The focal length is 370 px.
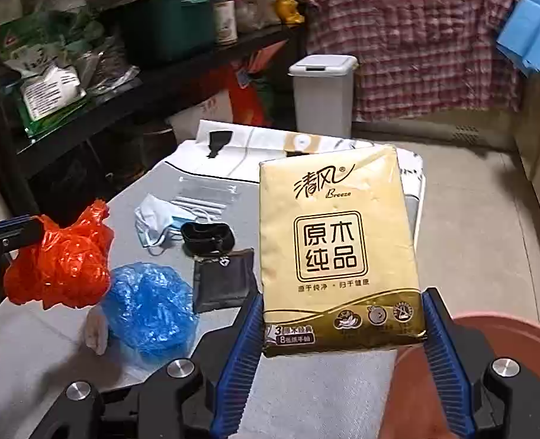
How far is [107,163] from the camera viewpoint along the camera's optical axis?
758 millimetres

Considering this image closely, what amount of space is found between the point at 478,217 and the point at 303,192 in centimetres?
97.2

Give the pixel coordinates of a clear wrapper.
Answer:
[206, 196]

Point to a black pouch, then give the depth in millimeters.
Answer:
(224, 279), 395 millimeters

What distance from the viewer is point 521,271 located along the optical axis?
71.9 centimetres

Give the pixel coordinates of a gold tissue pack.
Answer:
[337, 243]

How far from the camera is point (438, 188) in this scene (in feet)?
3.46

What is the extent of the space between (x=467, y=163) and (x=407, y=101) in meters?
0.32

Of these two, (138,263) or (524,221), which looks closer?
(138,263)

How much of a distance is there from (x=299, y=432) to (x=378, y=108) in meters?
1.25

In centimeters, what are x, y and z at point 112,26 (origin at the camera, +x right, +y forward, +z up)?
(-35.1, 63.7, 39.1)

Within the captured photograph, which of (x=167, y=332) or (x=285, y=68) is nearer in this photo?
(x=167, y=332)

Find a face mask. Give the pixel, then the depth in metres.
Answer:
(156, 217), 0.461 metres

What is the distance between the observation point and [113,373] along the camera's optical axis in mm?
305

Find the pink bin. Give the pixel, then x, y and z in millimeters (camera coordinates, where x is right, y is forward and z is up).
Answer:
(520, 350), at (279, 325, -156)

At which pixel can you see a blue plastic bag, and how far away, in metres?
(150, 303), 0.344 metres

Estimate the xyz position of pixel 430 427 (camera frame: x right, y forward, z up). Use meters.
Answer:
(0.219, 0.432, -0.310)

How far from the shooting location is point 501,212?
910 mm

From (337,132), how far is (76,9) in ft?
3.06

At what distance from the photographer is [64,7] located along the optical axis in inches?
18.24

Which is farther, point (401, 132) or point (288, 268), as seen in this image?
point (401, 132)

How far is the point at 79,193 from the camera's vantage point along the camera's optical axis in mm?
685

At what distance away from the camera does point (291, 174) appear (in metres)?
0.13
